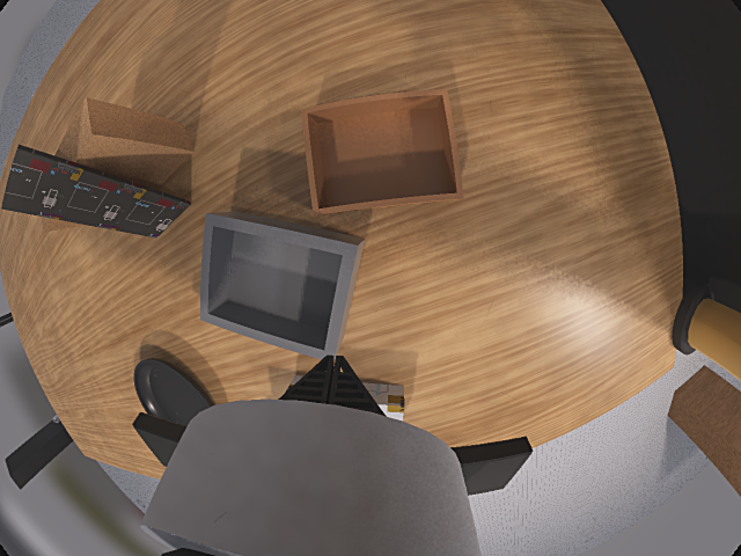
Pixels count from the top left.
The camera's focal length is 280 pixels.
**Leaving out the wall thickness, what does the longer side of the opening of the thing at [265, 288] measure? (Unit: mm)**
96

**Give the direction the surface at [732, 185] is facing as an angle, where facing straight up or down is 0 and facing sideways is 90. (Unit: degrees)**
90

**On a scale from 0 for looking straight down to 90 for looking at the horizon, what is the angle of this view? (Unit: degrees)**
15

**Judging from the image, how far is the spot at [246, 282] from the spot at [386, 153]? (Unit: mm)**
148

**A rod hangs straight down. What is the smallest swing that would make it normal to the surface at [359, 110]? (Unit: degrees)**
88

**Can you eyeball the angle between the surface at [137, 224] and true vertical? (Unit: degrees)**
18

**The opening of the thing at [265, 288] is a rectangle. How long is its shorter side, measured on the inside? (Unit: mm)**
68

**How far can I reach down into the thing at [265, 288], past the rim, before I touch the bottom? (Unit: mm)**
31

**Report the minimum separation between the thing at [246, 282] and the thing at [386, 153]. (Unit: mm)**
11

